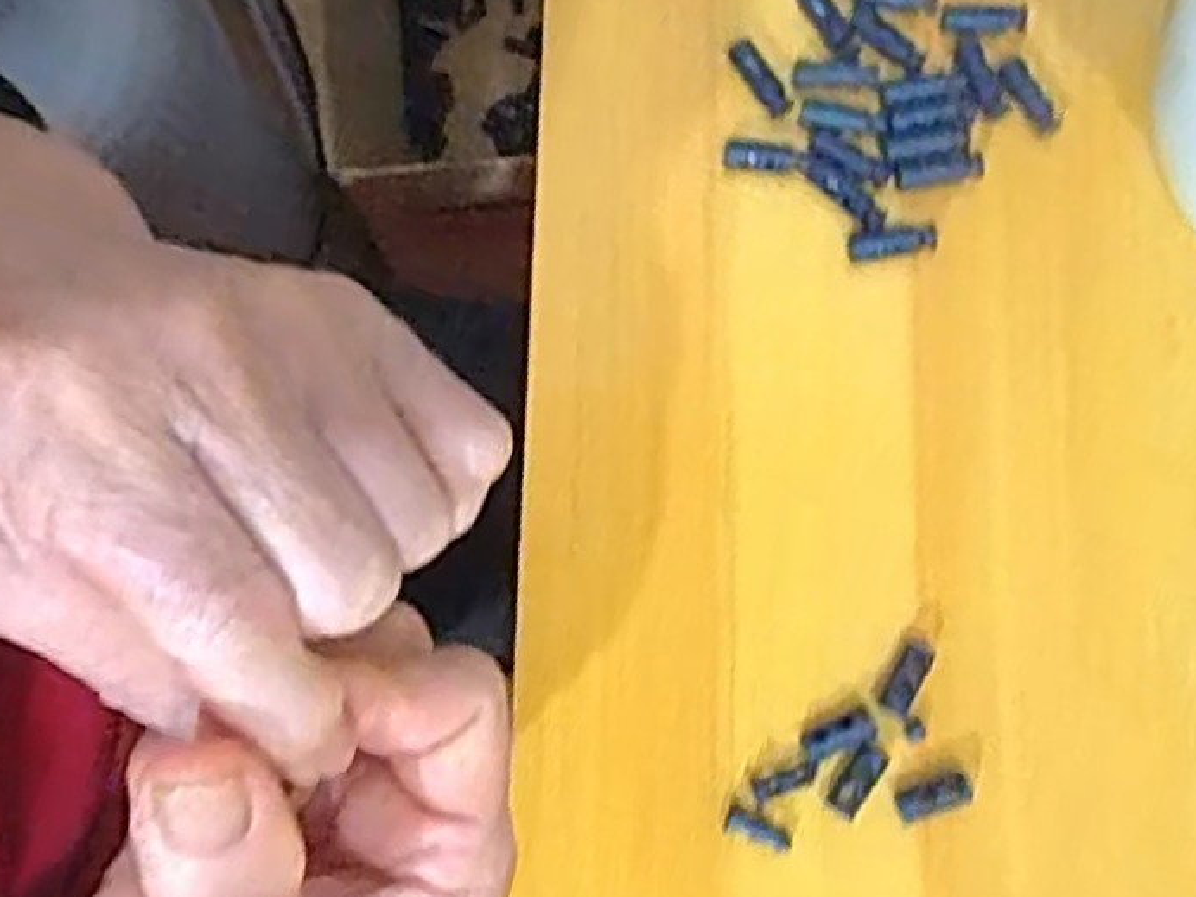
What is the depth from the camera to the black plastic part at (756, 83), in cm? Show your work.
Edges: (733, 41), (786, 114)
Actual size across the line of sight ~ 2.4 cm
Apparent size = sqrt((786 - 733)**2 + (114 - 41)**2) = 90 px
Focal length ~ 1240 px
Distance from the camera = focal length * actual size / apparent size = 1240 * 2.4 / 90 = 33.1 cm
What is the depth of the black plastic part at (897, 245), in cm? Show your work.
Edges: (846, 250), (937, 234)
Actual size across the line of sight ~ 2.4 cm
Apparent size = sqrt((937 - 846)**2 + (250 - 234)**2) = 92 px
Distance from the camera = focal length * actual size / apparent size = 1240 * 2.4 / 92 = 32.3 cm
